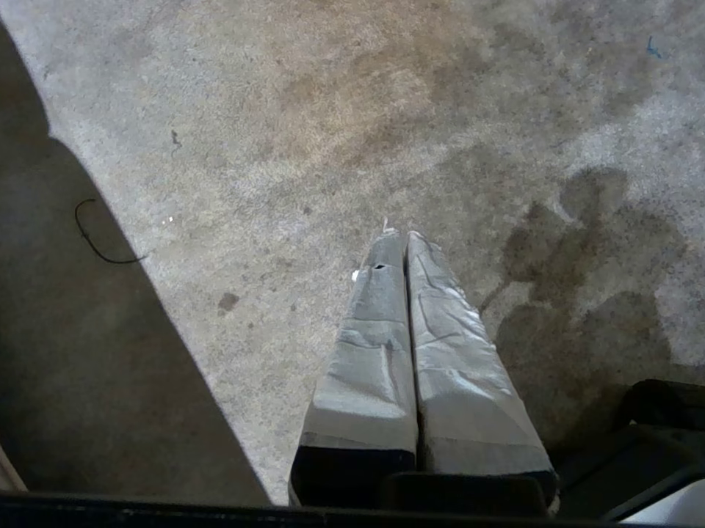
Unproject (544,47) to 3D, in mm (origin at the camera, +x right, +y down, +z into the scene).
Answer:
(211, -239, 523)

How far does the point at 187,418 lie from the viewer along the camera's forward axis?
56.5cm

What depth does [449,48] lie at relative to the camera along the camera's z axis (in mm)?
525

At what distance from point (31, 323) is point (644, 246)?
71.7cm

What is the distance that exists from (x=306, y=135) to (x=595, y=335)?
405mm

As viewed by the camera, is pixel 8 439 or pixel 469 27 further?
pixel 8 439

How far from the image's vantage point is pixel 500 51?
52.4 cm

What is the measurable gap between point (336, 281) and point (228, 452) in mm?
246

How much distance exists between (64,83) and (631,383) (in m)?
0.737

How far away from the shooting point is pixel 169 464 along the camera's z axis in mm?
571

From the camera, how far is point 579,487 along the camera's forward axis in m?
0.367

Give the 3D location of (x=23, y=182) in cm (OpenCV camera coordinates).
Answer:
(-37.7, -9.3, 54.6)

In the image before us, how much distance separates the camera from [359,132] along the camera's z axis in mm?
534

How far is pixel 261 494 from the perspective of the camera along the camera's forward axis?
1.874 feet

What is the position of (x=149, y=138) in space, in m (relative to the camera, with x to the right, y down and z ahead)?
(-0.230, -0.142, 0.540)

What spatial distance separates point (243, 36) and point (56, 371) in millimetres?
447

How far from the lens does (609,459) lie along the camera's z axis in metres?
0.366

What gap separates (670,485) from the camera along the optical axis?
30.4cm

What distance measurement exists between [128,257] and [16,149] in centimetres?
17.5

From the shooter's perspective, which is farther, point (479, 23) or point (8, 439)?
point (8, 439)
